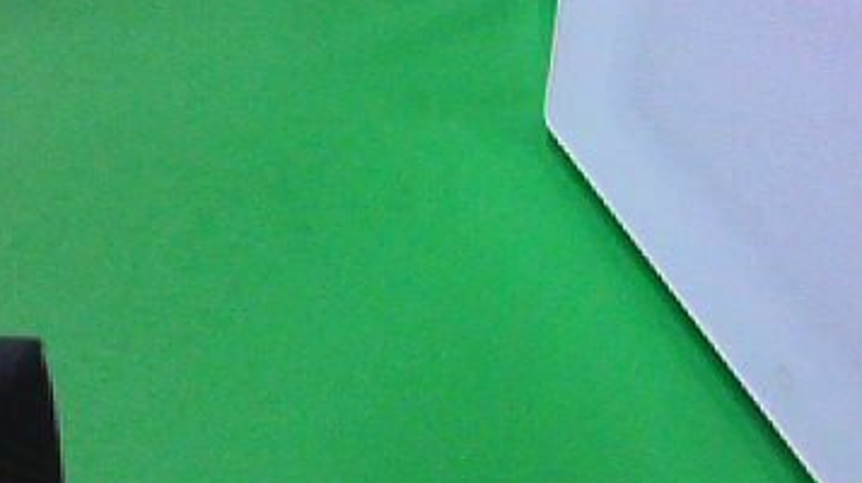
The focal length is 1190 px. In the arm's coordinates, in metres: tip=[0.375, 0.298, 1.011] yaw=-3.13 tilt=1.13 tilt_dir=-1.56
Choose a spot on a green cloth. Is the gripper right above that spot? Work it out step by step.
Green cloth: pixel (418, 481)
Where the gripper would land: below the picture
Gap right in the picture ≈ -0.022 m
Gap up in the picture ≈ 0.132 m
Picture right, in the arm's axes = (cos(yaw), sin(yaw)) = (cos(-3.13), sin(-3.13)) = (-1.000, -0.012)
Picture up, in the arm's axes = (-sin(yaw), cos(yaw)) = (0.012, -1.000)
Move = gap right × picture right + gap up × picture up = -0.022 × (-1.000, -0.012) + 0.132 × (0.012, -1.000) = (0.024, -0.132) m
Goal = tip + move = (0.375, 0.298) + (0.024, -0.132) = (0.399, 0.166) m
Distance to move = √(0.024² + (-0.132)²) = 0.134 m
Lined up (within 0.02 m)? 0.134 ≥ 0.02, so no
